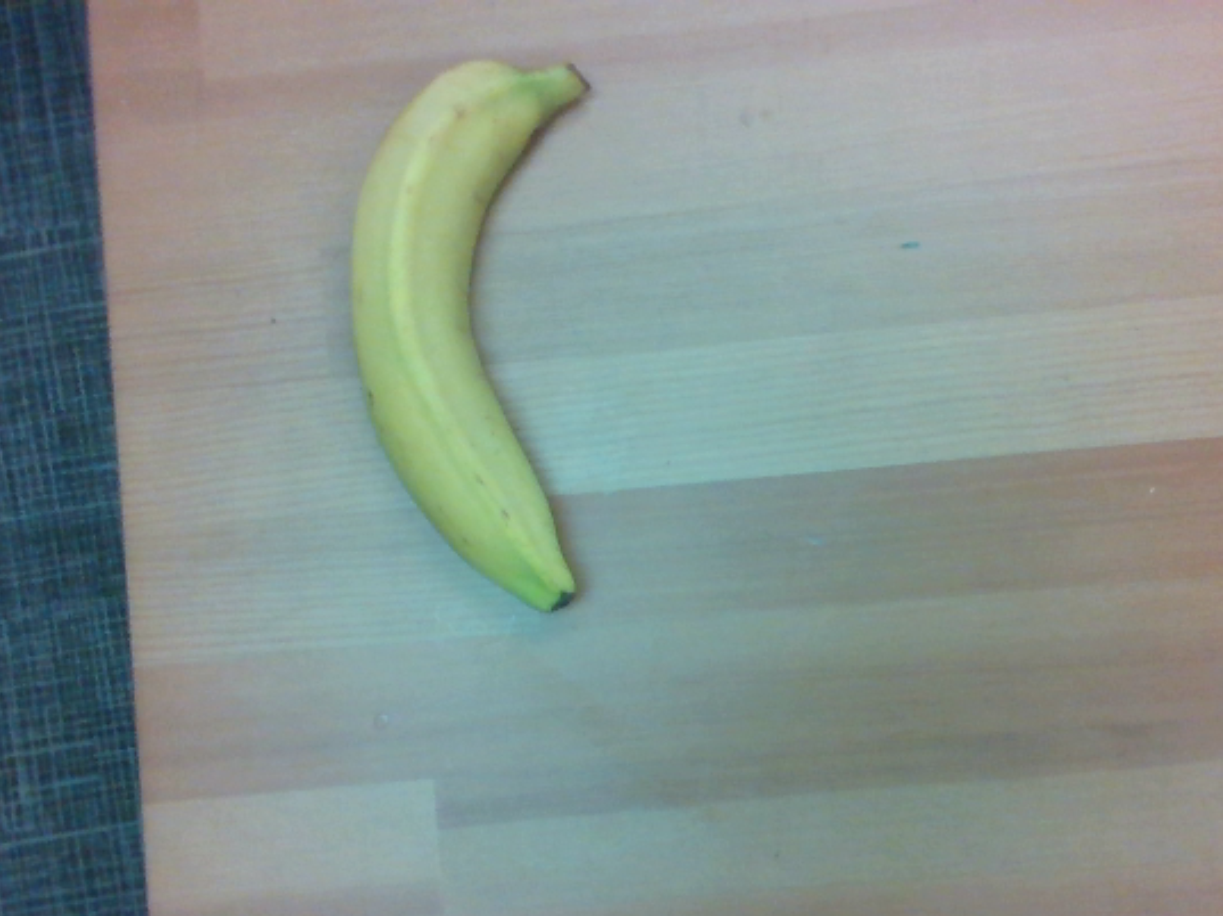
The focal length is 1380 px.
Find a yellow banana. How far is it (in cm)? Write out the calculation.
Location: (440, 340)
Edges: (460, 555), (471, 63)
Apparent size = √((471 − 460)² + (555 − 63)²) = 492 px
True size ≈ 15.1 cm
Depth = focal length × true size ÷ apparent size = 1380 × 15.1 ÷ 492 = 42.4 cm
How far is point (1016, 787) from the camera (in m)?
0.428
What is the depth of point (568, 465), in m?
0.440
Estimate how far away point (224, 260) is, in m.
0.447
